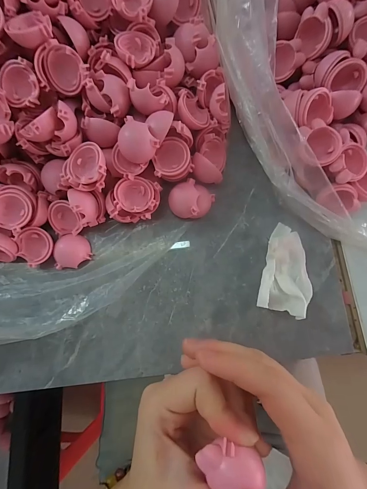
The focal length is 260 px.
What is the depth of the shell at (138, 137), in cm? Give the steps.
Opposite edges: (118, 133), (155, 151)
True span ≈ 3.0 cm
Apparent span = √((155 - 118)² + (151 - 133)²) = 41 px
Distance from the camera = focal length · true span / apparent span = 260 · 3.0 / 41 = 19.0 cm
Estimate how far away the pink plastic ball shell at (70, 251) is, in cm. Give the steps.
Opposite edges: (53, 253), (92, 253)
True span ≈ 3.3 cm
Apparent span = 92 - 53 = 39 px
Distance from the camera = focal length · true span / apparent span = 260 · 3.3 / 39 = 22.0 cm
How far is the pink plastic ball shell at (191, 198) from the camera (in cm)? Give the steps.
Opposite edges: (168, 198), (214, 198)
True span ≈ 3.8 cm
Apparent span = 214 - 168 = 46 px
Distance from the camera = focal length · true span / apparent span = 260 · 3.8 / 46 = 21.5 cm
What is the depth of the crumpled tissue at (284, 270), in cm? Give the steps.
Opposite edges: (295, 231), (280, 311)
True span ≈ 6.6 cm
Apparent span = √((295 - 280)² + (311 - 231)²) = 81 px
Distance from the camera = focal length · true span / apparent span = 260 · 6.6 / 81 = 21.2 cm
